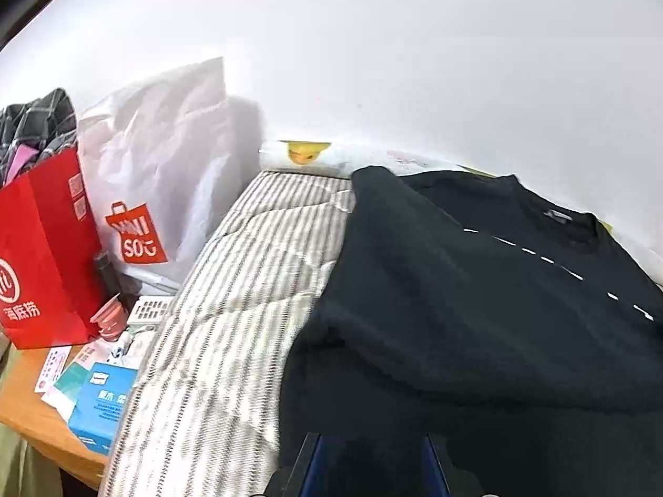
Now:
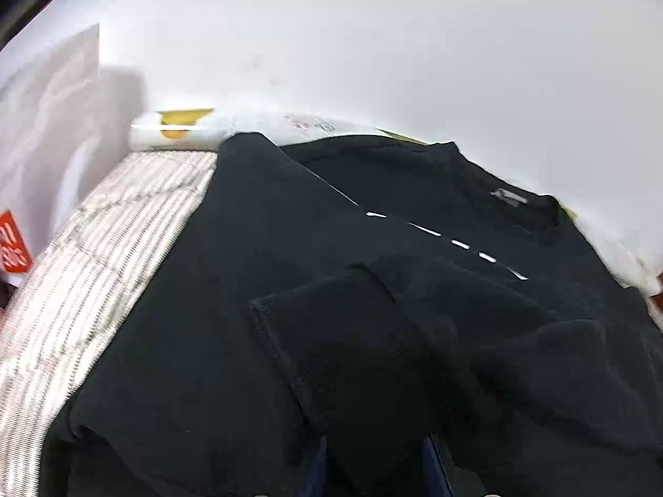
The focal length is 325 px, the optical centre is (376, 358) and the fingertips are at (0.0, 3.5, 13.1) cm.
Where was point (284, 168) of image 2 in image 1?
[411, 194]
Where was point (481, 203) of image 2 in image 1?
[538, 221]
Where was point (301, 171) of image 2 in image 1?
[421, 196]
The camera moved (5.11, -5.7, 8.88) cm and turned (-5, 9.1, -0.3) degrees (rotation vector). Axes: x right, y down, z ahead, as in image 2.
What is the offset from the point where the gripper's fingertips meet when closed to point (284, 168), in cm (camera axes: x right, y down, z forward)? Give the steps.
In image 1: (411, 194)
Lens distortion: too large to triangulate
Depth by eye ≈ 18.6 cm
Right of the camera ≈ -6.2 cm
Down from the camera ≈ -12.8 cm
Offset = (right, down, depth) - fingertips = (-6.2, -12.8, 18.6) - (0.0, 3.5, 13.1) = (-6.2, -16.3, 5.5) cm
Between the fingers? no
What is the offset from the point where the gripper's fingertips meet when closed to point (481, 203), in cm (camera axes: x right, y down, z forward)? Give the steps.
In image 1: (538, 221)
Lens distortion: too large to triangulate
Depth by eye ≈ 28.6 cm
Right of the camera ≈ 10.5 cm
Down from the camera ≈ -15.5 cm
Offset = (right, down, depth) - fingertips = (10.5, -15.5, 28.6) - (0.0, 3.5, 13.1) = (10.5, -19.0, 15.5) cm
Between the fingers? no
